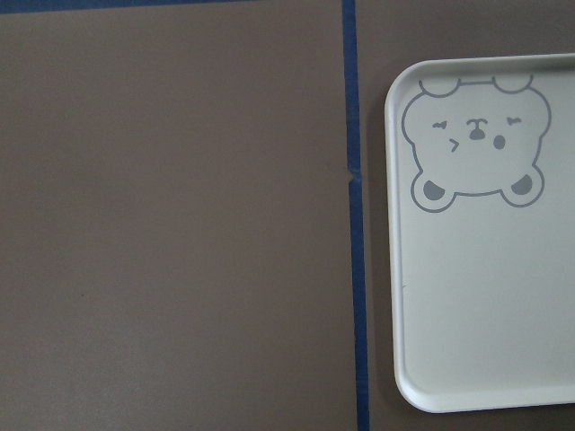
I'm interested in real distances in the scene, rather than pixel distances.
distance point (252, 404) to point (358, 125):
234mm
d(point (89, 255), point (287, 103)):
190mm
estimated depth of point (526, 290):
326mm
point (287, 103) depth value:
312mm
